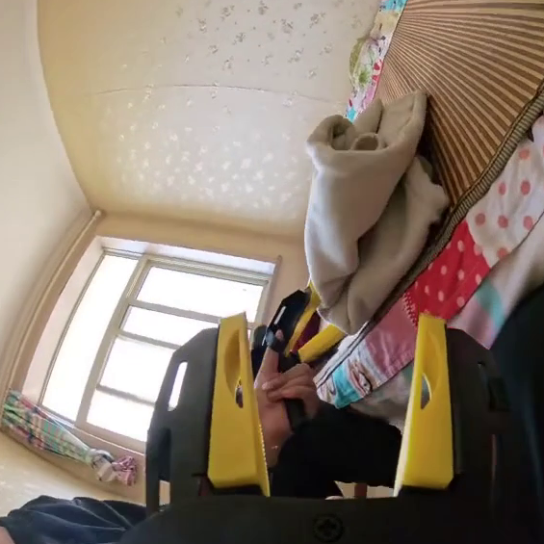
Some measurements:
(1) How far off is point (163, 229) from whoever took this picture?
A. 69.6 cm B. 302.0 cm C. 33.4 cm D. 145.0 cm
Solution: B. 302.0 cm
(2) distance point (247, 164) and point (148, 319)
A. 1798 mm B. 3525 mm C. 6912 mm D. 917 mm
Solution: A. 1798 mm
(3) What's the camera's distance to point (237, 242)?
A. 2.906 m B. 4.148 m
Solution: A. 2.906 m
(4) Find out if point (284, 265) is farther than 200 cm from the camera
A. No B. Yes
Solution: B. Yes
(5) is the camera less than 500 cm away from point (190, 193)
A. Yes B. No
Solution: A. Yes
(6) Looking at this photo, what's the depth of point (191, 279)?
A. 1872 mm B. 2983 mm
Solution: B. 2983 mm
